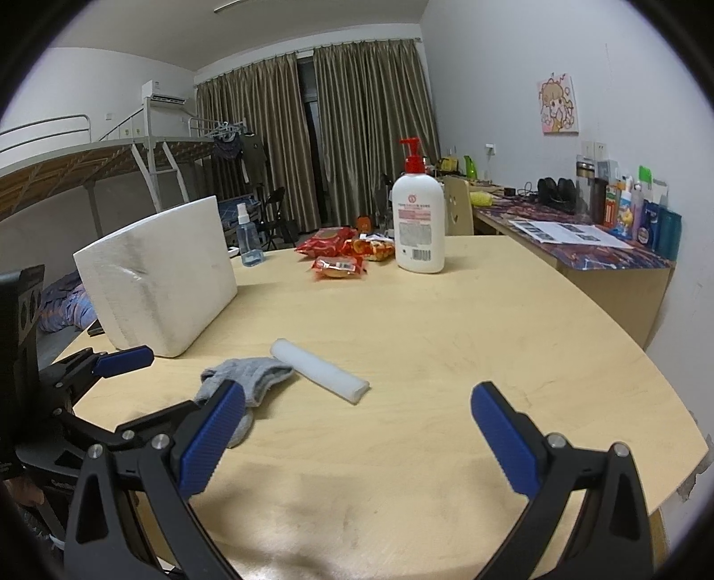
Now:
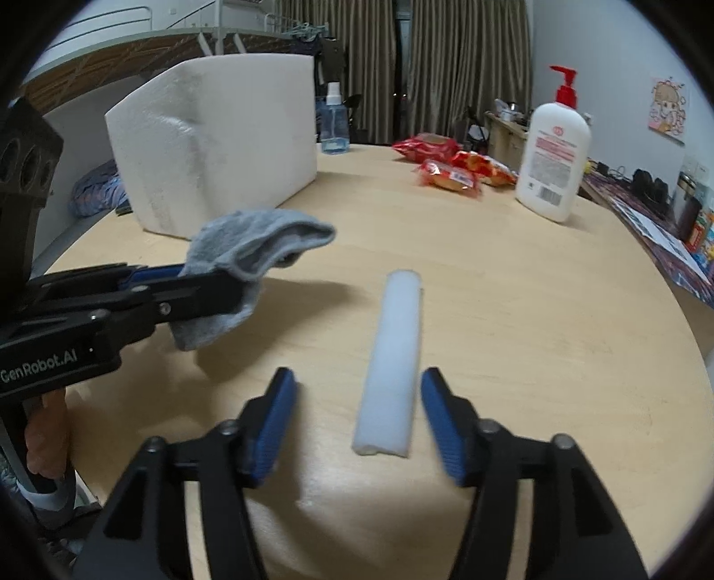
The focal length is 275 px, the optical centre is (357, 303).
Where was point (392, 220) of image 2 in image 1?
[291, 317]
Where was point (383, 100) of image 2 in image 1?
[305, 187]
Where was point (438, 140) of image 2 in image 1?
[331, 234]
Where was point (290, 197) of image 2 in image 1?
[220, 313]
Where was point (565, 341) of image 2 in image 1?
[422, 369]
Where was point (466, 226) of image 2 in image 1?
[347, 306]
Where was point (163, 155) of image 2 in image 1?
[126, 295]
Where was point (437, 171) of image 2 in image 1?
[326, 265]
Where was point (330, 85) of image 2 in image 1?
[241, 205]
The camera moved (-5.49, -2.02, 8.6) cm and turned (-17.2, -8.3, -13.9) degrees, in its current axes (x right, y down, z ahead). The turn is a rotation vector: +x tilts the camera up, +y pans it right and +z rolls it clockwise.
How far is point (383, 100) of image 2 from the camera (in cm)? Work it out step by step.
In image 1: (305, 187)
Lens distortion: too large to triangulate
Depth ≈ 272.1 cm
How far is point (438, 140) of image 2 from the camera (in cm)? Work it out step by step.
In image 1: (331, 234)
Lens distortion: too large to triangulate
Depth ≈ 36.5 cm
